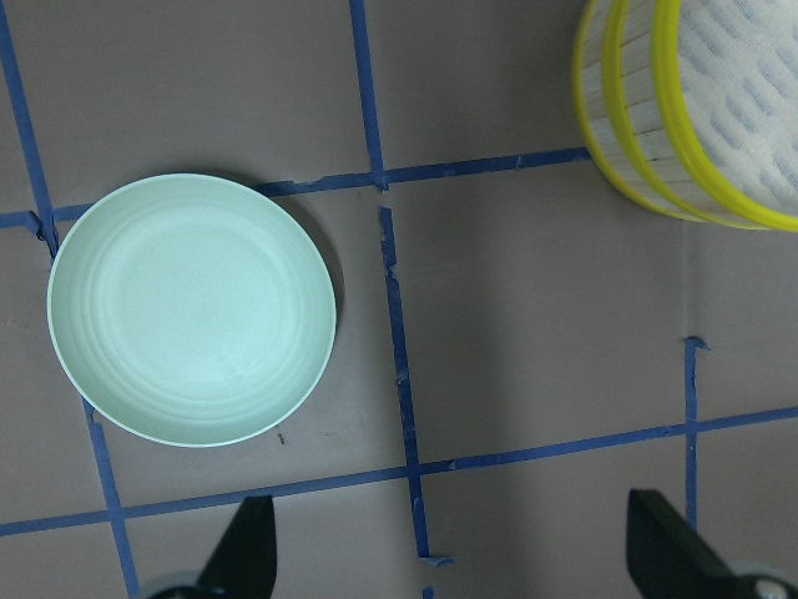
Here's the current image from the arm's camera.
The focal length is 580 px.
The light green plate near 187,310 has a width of 20 centimeters.
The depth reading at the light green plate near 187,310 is 44 centimeters.
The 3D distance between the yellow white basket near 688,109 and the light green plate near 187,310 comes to 37 centimeters.
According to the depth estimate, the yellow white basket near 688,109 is 36 centimeters from the camera.
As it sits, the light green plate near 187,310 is 2 centimeters tall.
